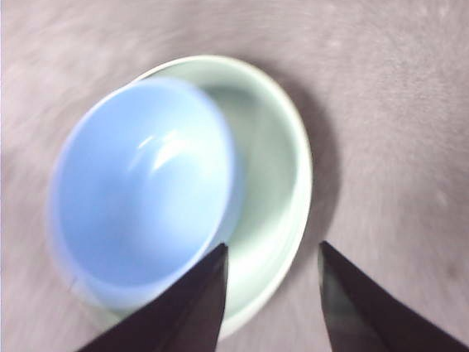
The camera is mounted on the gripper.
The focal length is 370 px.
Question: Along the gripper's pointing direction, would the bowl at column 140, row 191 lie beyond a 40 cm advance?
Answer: No.

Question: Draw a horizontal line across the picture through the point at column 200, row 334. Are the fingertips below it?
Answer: No.

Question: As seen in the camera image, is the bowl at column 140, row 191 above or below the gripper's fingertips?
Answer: The bowl at column 140, row 191 appears above the gripper's fingertips in the camera image.

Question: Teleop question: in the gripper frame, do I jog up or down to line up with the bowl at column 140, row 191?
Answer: Shift down.

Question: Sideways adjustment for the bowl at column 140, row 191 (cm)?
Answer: Roughly 9.9 cm left.

